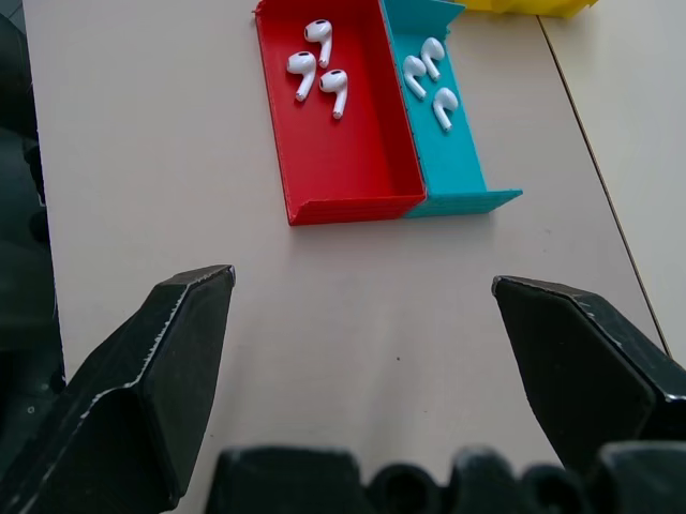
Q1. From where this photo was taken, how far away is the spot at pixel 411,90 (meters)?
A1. Roughly 0.294 meters from the viewpoint.

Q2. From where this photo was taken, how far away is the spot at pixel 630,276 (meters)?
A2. Roughly 0.323 meters from the viewpoint.

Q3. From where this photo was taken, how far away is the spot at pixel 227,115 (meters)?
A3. Roughly 0.243 meters from the viewpoint.

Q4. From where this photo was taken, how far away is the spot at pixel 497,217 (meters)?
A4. Roughly 0.288 meters from the viewpoint.

